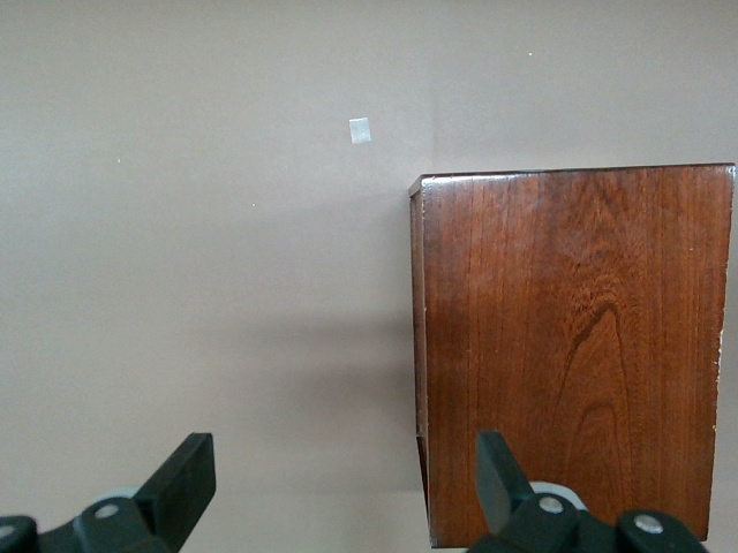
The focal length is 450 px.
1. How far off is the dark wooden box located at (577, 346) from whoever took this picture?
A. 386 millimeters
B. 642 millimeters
A
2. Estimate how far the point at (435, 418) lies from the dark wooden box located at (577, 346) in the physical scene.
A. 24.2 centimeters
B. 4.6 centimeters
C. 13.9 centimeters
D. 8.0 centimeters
C
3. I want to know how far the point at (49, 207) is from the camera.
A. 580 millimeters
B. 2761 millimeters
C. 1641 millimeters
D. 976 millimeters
A
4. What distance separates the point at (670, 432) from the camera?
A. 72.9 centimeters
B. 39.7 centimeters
B
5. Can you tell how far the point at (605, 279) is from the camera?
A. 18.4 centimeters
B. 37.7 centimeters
B
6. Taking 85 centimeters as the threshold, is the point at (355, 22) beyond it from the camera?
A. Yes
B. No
B
